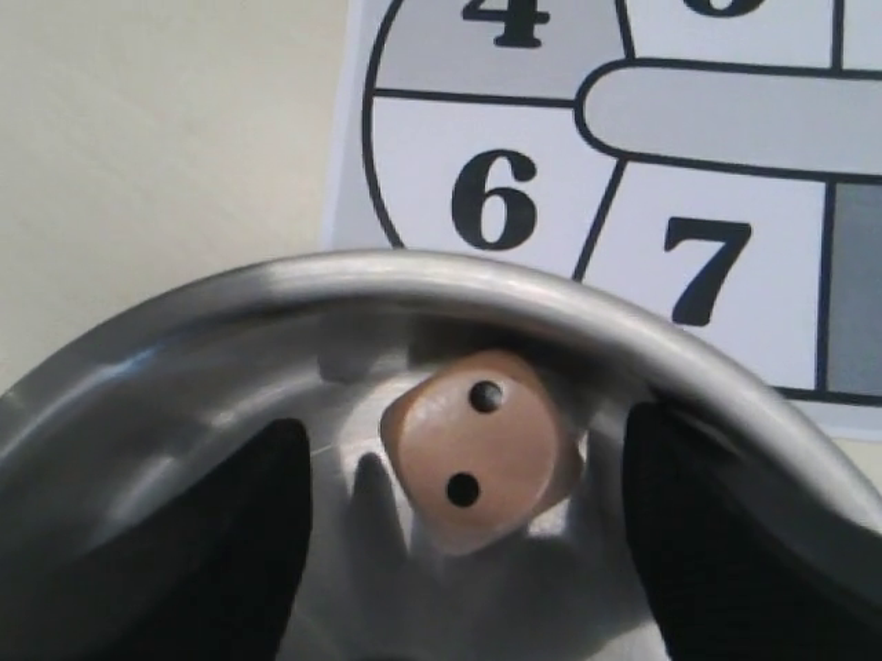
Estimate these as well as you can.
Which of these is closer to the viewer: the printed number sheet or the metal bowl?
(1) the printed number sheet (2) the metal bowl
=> 2
